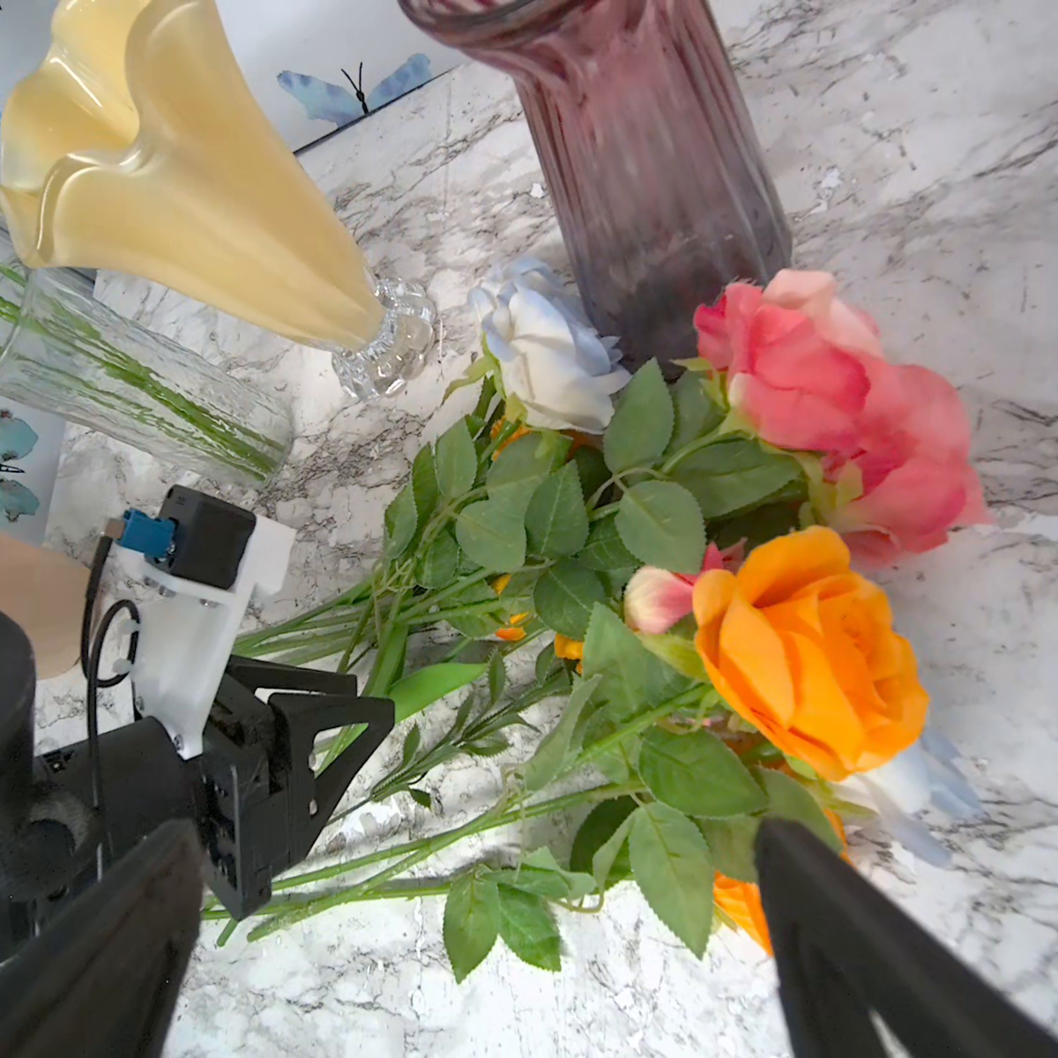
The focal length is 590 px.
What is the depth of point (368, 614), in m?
0.372
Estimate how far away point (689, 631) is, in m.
0.226
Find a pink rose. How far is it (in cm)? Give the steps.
Location: (821, 394)
Edge pixels: (750, 284), (951, 527)
Span in the image = √((951 - 750)² + (527 - 284)²) = 315 px
True span ≈ 11.4 cm
Distance = focal length × true span / span in the image = 590 × 11.4 / 315 = 21.4 cm
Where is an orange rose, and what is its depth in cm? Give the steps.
Location: (808, 659)
Edge pixels: (727, 701), (890, 620)
Span in the image = √((890 - 727)² + (701 - 620)²) = 182 px
True span ≈ 5.9 cm
Distance = focal length × true span / span in the image = 590 × 5.9 / 182 = 19.1 cm
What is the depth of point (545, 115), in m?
0.205
